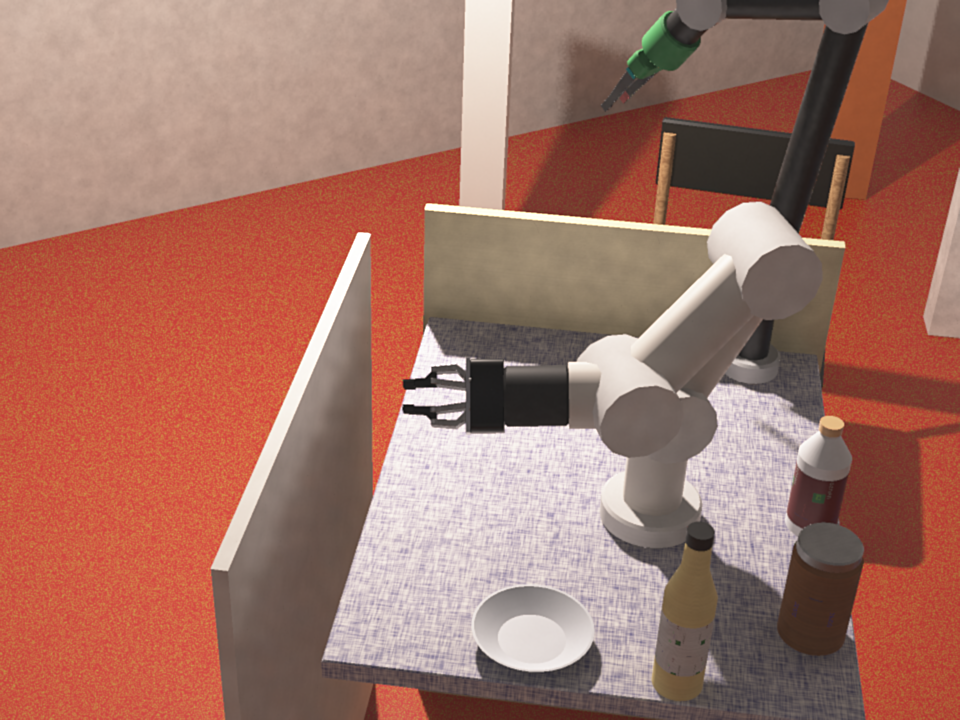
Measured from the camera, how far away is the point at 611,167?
485.4 cm

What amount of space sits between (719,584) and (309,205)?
2998 mm

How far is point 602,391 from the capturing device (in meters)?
1.62

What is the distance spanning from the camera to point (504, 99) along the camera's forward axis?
345.0 cm

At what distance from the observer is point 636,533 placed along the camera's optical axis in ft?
5.95

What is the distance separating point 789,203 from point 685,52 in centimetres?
26.2

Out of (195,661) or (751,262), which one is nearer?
(751,262)

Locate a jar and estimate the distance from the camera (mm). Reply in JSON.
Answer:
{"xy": [820, 589], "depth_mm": 1608}

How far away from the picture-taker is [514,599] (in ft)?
5.62

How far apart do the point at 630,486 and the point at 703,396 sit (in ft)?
0.58

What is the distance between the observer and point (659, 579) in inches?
69.88

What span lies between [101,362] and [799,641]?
98.85 inches

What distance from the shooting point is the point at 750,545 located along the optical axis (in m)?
1.84

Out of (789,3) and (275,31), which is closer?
(789,3)

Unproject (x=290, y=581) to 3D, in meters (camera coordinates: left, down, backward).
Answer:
(0.260, 0.304, -1.903)

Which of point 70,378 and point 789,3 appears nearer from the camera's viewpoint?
point 789,3

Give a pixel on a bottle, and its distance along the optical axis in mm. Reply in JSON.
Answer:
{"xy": [819, 477], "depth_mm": 1795}

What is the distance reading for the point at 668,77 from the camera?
17.426 ft

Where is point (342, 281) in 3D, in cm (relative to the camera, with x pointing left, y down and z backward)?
(21.0, -12.0, -211.6)
